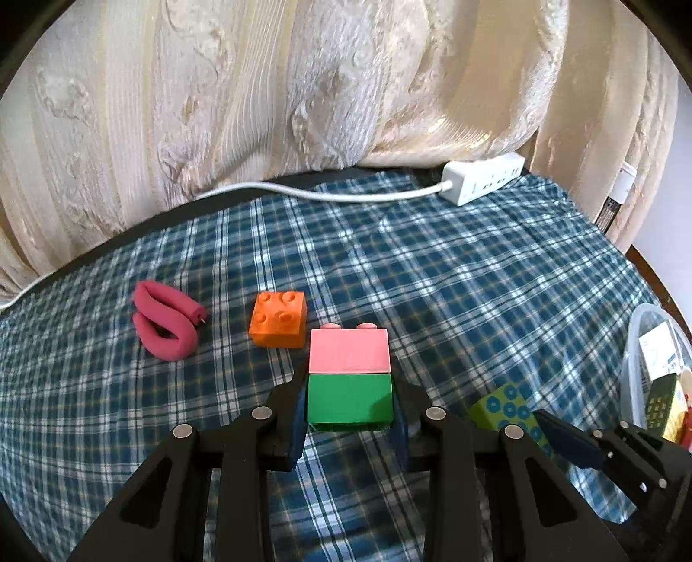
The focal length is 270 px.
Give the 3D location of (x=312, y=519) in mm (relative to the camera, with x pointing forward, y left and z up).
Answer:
(97, 18, -114)

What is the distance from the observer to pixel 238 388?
0.474ft

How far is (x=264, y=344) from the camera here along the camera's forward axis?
0.16 m

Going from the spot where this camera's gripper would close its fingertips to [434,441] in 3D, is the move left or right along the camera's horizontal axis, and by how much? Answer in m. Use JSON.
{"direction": "right", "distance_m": 0.027}

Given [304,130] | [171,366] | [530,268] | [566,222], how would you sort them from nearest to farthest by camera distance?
[171,366] < [530,268] < [304,130] < [566,222]

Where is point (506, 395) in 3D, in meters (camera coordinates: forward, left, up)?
(0.123, -0.090, -0.058)

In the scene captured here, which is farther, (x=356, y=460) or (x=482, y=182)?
(x=482, y=182)

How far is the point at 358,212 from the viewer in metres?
0.26

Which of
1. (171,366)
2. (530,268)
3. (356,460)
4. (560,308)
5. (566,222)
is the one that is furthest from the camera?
(566,222)

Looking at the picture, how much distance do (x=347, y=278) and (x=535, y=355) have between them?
15.2 centimetres

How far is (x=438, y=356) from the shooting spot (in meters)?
0.16

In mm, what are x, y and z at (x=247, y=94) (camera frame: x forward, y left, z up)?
(185, 93, 185)

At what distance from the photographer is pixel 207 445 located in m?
0.06

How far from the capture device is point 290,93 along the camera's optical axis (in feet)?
0.60

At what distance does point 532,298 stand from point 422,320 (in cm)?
10.5

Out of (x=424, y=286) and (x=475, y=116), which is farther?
(x=475, y=116)

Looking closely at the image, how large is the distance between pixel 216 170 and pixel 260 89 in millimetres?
108

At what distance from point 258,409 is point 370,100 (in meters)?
0.25

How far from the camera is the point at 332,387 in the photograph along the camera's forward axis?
9.3 cm

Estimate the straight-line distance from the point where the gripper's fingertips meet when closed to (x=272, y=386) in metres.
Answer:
0.05

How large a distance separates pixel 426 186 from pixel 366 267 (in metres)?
0.16

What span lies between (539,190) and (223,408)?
1.550 ft

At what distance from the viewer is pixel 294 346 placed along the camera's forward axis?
0.16 meters

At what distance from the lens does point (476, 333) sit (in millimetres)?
167

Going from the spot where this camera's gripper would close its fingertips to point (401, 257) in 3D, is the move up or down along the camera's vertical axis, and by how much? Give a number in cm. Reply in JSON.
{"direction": "up", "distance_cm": 6.4}

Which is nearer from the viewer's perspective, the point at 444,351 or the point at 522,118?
the point at 444,351

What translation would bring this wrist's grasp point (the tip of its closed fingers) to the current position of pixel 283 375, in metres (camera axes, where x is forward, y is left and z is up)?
(0.021, 0.037, -0.015)
